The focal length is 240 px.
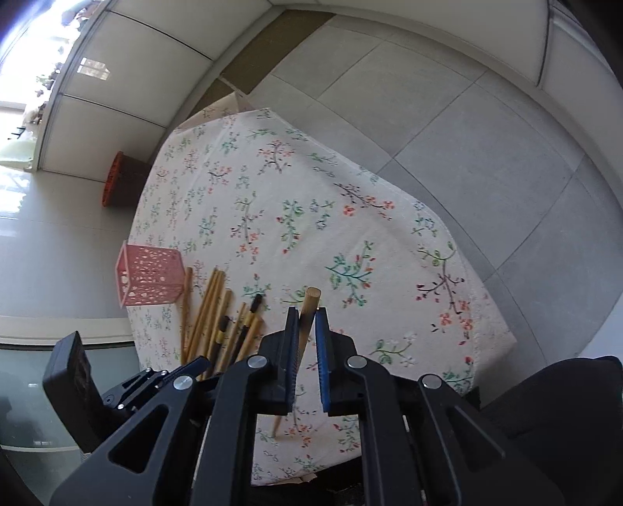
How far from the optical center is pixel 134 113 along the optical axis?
0.732 metres

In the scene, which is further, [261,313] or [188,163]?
[188,163]

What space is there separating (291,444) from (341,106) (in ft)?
2.203

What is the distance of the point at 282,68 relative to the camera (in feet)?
2.082

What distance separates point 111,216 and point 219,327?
99.9cm

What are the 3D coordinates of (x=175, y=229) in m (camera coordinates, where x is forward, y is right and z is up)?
(0.370, -0.227, 0.048)

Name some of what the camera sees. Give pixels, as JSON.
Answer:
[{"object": "wooden chopstick", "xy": [306, 331]}]

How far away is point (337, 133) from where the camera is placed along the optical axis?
513mm

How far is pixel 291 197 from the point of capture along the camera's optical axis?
236mm

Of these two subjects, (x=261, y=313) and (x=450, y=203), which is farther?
(x=450, y=203)

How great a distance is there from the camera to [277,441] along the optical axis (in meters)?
0.227

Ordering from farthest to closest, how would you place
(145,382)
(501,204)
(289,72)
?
(289,72)
(501,204)
(145,382)

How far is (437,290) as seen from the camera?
0.526 feet

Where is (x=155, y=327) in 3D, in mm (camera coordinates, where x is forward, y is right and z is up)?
(405, -310, -143)

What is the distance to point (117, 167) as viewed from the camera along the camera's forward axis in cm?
69.3

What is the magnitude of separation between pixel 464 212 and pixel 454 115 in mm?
213

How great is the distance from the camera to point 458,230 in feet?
1.217

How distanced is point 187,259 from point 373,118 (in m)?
0.478
